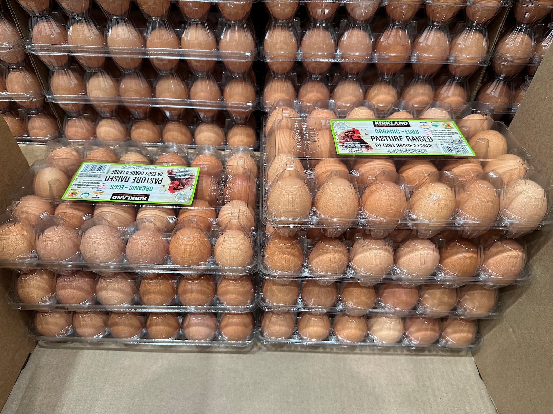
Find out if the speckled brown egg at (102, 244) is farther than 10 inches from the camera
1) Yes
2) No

1) Yes

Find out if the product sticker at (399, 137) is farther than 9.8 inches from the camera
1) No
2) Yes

2) Yes

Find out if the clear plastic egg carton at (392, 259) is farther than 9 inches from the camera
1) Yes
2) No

1) Yes

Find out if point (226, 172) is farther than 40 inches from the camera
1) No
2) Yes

1) No

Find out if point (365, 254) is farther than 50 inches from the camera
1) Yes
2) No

2) No

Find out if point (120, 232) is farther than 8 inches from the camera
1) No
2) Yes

2) Yes

